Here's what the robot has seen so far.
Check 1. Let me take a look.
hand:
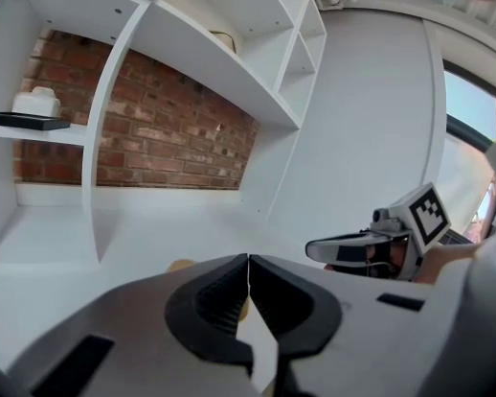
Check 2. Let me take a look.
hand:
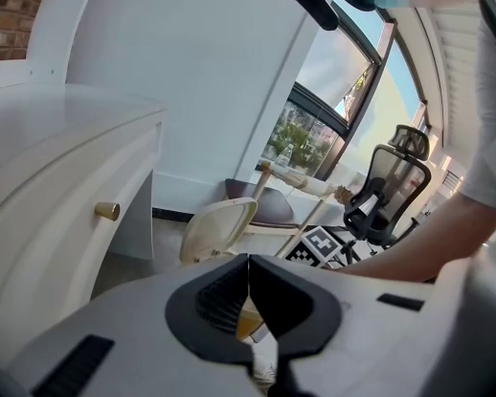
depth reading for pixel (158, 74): 17.2 inches
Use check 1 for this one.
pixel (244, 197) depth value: 33.9 inches
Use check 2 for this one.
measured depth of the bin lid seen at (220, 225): 13.6 inches
